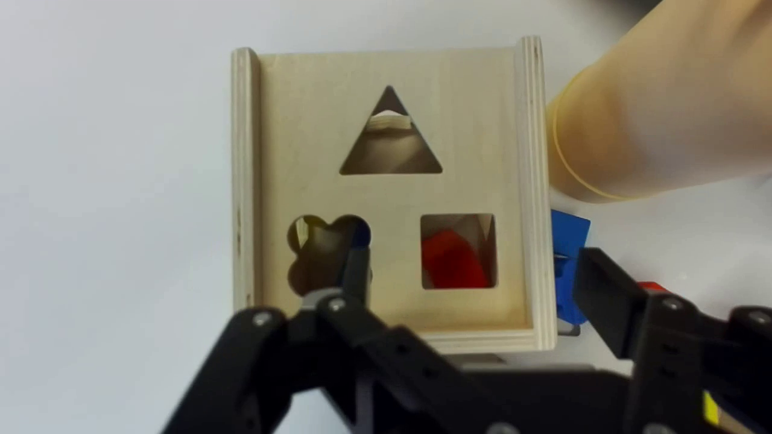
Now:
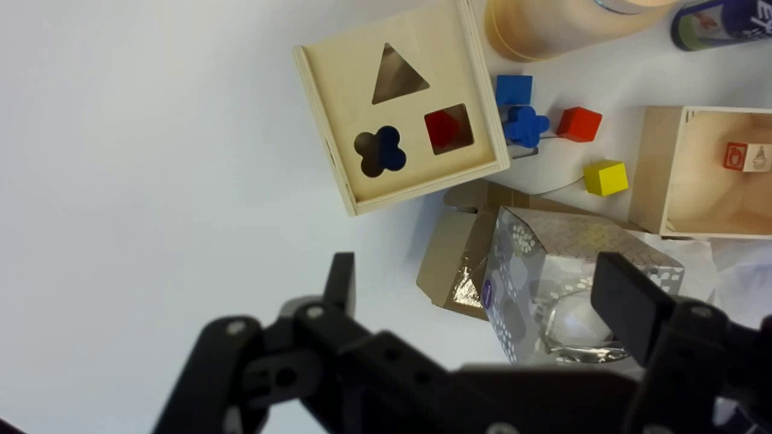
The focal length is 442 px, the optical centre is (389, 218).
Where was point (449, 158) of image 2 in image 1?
[447, 301]
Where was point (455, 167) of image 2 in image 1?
[453, 322]
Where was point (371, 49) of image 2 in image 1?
[362, 89]
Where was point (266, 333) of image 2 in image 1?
on the gripper
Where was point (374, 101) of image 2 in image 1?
[343, 170]
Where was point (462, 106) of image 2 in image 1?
[488, 219]
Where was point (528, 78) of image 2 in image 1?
[584, 222]
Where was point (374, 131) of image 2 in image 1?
[329, 219]
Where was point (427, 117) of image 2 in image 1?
[425, 222]
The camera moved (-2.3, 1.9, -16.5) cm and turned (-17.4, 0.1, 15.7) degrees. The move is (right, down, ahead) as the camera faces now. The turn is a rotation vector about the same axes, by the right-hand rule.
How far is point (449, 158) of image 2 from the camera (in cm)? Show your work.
Same point in image 1: (447, 301)
Lens distortion: small
Corrected for the turn = (447, 301) rotated by (17.4, -0.1, -15.7) degrees = (448, 149)
Shift in y = 149 - 158 = -9 px, too small to triangulate
Estimated depth ~ 36.7 cm
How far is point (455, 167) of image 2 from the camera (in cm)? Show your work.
Same point in image 1: (453, 322)
Lens distortion: small
Corrected for the turn = (453, 322) rotated by (17.4, -0.1, -15.7) degrees = (458, 167)
Shift in x = 458 - 455 = 3 px, too small to triangulate
Estimated depth ~ 36.8 cm
